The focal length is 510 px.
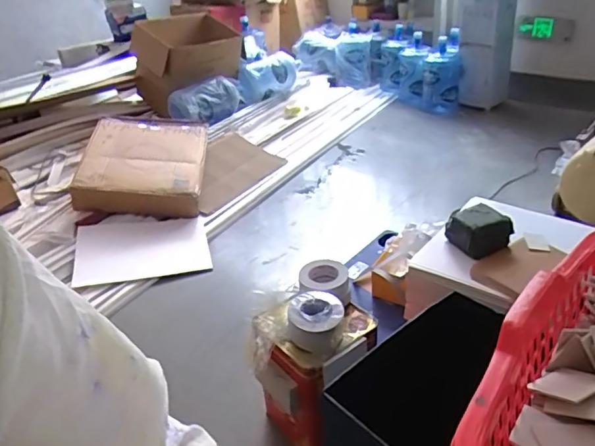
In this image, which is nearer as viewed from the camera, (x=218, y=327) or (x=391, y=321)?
(x=391, y=321)

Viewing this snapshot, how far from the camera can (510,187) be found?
7.820ft

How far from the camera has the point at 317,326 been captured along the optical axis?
114.0 cm

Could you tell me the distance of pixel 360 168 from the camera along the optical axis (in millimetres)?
2928

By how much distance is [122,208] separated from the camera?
2.300 meters

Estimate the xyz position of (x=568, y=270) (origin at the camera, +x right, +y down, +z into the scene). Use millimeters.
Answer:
(242, 42, 452)

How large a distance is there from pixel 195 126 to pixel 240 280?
99.7 cm

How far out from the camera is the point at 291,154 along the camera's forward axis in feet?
9.663

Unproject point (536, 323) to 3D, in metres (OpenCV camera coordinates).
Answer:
(0.195, 0.082, 0.413)

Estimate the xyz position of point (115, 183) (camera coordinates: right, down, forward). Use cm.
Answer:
(-82.4, -17.7, 229.0)

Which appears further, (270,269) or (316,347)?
(270,269)

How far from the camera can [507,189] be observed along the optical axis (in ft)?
7.848

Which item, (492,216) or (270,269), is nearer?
(492,216)

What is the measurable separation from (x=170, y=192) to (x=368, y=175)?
1.166 meters

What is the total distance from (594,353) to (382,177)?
8.029 feet

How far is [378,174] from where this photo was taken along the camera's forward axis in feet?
9.367

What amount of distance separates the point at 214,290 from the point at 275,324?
82.2 cm

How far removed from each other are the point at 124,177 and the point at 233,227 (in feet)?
1.781

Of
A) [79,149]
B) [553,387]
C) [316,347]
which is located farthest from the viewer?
[79,149]

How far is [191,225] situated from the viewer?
2.306 meters

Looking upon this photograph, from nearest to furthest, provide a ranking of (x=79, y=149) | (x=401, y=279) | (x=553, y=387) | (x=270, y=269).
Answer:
(x=553, y=387) → (x=401, y=279) → (x=270, y=269) → (x=79, y=149)

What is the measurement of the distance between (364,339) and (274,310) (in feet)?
0.784

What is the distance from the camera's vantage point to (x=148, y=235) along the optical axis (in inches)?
90.99
